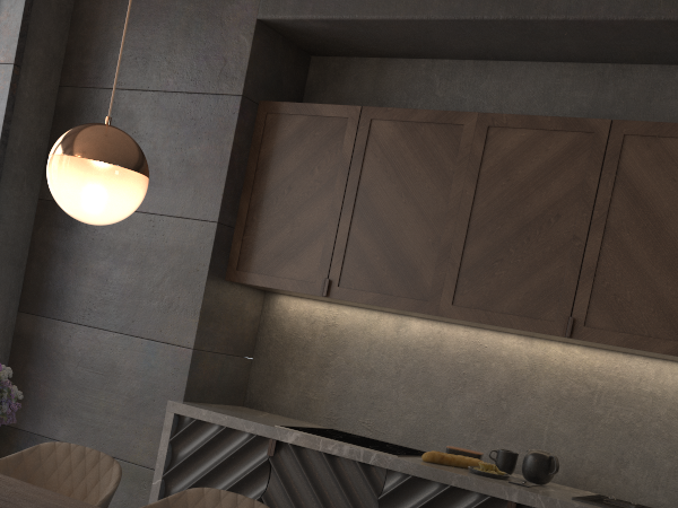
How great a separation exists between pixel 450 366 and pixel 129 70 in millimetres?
2188

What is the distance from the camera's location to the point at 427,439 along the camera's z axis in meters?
4.51

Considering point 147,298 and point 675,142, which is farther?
point 147,298

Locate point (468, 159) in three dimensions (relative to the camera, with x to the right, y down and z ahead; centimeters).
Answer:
(54, -39, 428)

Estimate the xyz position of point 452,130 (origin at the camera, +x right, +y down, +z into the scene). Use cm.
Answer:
(48, -52, 435)

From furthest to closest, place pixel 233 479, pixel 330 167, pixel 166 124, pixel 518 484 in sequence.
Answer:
pixel 166 124 > pixel 330 167 > pixel 233 479 > pixel 518 484

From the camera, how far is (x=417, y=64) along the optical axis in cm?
489

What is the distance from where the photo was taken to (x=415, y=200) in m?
4.37

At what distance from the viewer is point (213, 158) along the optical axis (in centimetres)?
478

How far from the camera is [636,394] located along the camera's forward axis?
4.09 meters

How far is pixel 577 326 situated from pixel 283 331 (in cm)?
163

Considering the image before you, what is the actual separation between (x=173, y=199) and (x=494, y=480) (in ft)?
6.85

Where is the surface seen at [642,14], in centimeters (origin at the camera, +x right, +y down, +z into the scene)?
(113, -88, 388)

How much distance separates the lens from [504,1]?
4.18m

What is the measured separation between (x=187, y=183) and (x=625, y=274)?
2.10m

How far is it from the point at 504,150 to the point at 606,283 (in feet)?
2.35

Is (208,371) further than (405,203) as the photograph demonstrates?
Yes

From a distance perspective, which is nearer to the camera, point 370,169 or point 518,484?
point 518,484

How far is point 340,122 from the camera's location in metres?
4.63

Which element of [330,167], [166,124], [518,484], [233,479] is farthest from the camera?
[166,124]

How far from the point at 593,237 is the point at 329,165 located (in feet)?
4.20

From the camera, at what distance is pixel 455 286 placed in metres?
4.20

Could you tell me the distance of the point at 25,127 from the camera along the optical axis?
17.1ft
